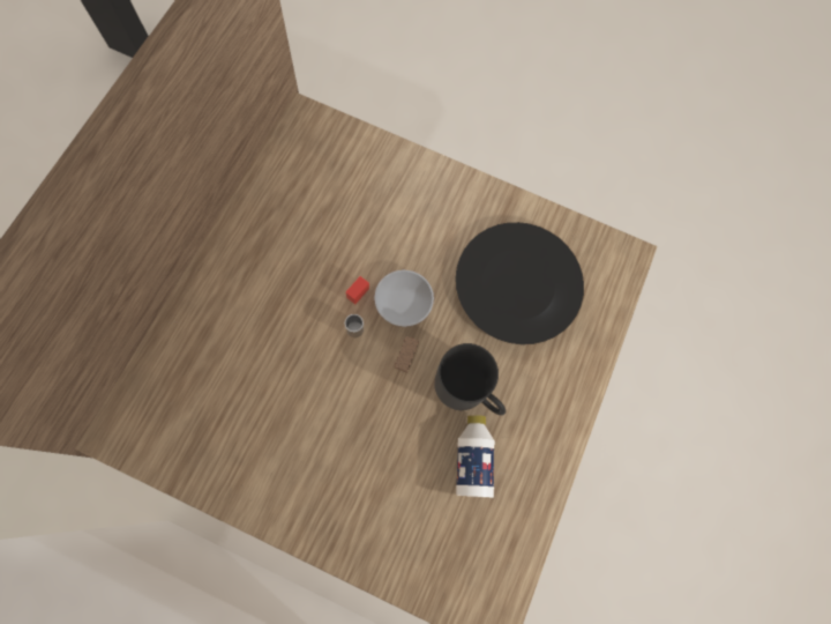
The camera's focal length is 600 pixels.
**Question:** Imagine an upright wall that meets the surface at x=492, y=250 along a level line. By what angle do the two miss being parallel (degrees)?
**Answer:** 73

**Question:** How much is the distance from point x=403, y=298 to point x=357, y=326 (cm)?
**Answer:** 10

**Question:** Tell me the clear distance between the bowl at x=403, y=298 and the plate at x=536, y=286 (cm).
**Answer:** 4

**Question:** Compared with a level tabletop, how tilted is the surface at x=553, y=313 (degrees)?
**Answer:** 17

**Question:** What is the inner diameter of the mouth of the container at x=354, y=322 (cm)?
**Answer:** 3

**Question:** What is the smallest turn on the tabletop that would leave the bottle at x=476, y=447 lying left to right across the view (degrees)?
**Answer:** 87

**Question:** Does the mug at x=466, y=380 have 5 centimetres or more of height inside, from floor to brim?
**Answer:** yes

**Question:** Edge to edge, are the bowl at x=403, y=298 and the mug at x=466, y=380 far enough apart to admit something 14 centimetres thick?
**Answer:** no

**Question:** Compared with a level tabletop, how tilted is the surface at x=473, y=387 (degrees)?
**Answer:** 0

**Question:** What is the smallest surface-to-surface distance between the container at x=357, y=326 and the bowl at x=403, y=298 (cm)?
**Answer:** 3

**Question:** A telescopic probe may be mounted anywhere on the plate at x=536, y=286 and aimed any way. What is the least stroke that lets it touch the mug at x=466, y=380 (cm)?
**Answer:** 5

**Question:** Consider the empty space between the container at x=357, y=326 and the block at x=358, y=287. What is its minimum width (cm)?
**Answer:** 3

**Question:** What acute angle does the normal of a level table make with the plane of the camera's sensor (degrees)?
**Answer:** 73

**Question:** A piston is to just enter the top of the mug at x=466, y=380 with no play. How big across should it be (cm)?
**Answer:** 9

